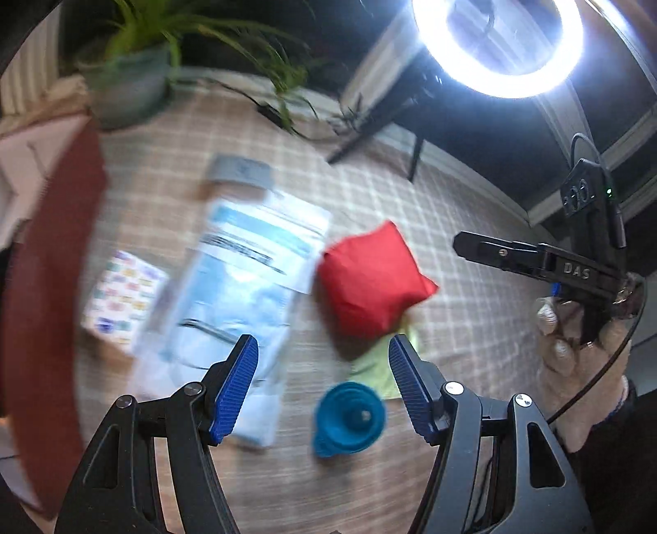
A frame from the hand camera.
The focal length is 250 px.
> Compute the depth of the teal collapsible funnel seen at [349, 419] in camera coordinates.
around 20.3cm
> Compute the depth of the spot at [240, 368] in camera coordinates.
around 9.2cm
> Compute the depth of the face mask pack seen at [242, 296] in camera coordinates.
around 20.0cm
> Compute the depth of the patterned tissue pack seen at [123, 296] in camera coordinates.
around 14.8cm
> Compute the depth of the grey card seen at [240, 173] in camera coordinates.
around 24.4cm
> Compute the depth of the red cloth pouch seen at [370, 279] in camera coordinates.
around 22.8cm
